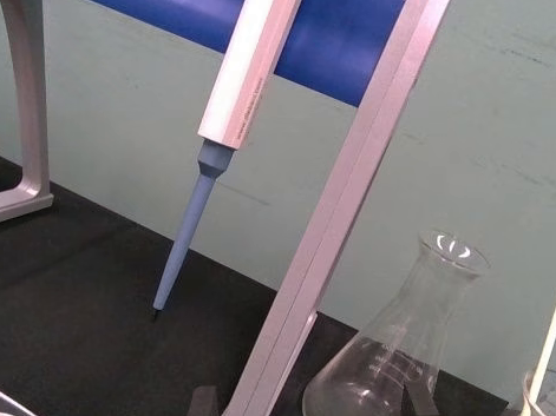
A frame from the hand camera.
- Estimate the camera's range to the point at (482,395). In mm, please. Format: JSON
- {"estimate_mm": 391}
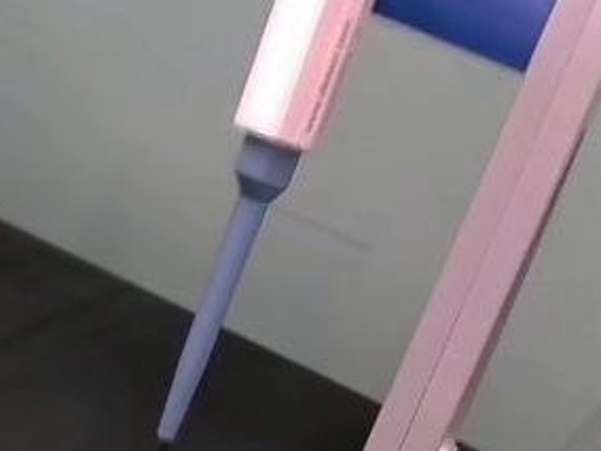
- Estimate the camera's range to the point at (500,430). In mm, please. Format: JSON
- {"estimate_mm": 688}
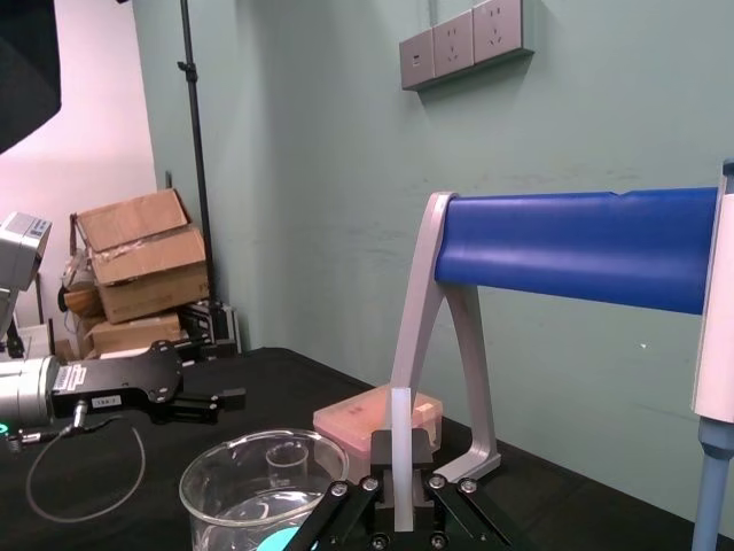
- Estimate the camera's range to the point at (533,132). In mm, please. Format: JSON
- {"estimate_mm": 706}
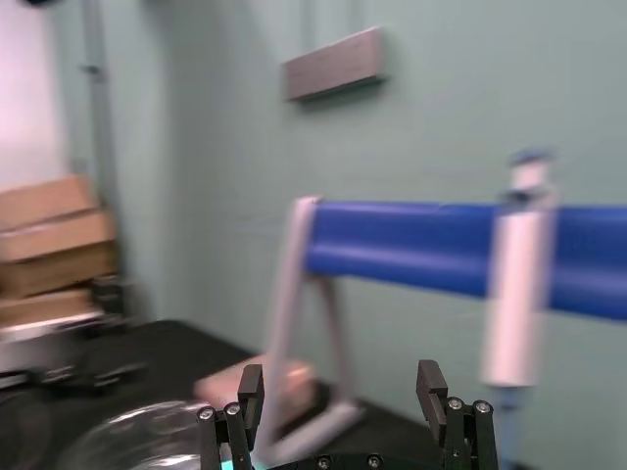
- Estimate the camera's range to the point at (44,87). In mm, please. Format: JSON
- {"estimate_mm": 2132}
